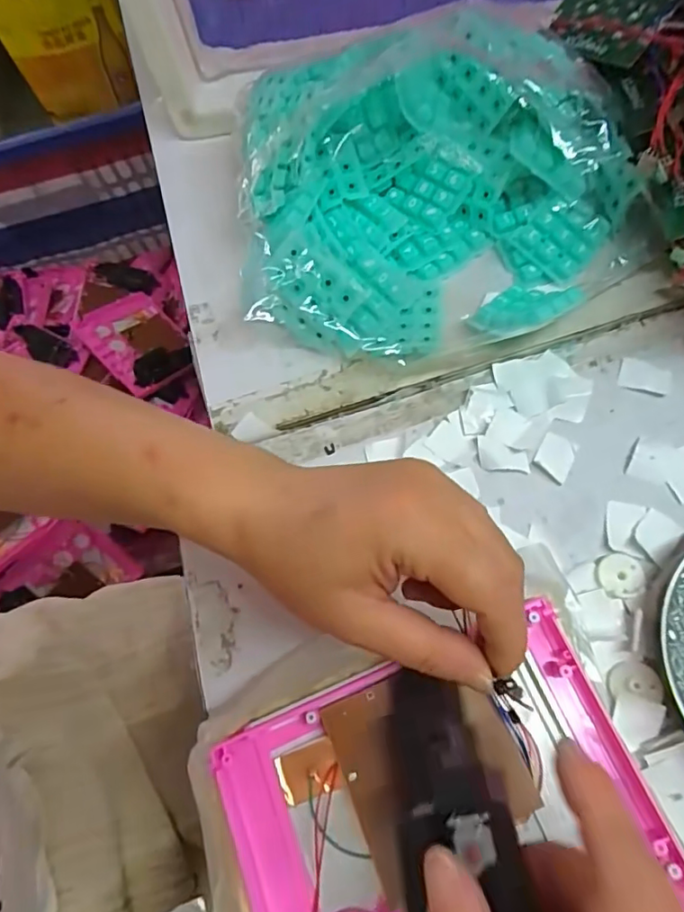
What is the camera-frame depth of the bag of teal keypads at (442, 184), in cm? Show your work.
Edge pixels: (241, 181), (639, 181)
Actual size parallel to the image plane ≈ 25.8 cm
Size in the image = 639 − 241 = 398 px
Focal length ≈ 560 px
Distance = focal length × actual size ÷ size in the image = 560 × 25.8 ÷ 398 = 36.3 cm
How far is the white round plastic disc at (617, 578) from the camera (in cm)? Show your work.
Edge pixels: (595, 575), (646, 575)
Actual size parallel to the image plane ≈ 2.7 cm
Size in the image = 646 − 595 = 51 px
Distance = focal length × actual size ÷ size in the image = 560 × 2.7 ÷ 51 = 29.6 cm
